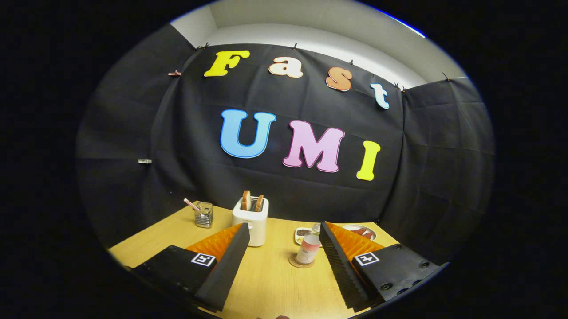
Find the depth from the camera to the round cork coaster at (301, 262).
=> 14.2 in.
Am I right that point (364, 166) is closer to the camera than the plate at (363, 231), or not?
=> No.
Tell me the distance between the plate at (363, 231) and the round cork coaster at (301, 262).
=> 16.8 in.
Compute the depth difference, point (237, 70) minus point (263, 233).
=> 11.1 in.
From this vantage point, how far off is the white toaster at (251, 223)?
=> 16.0 in.
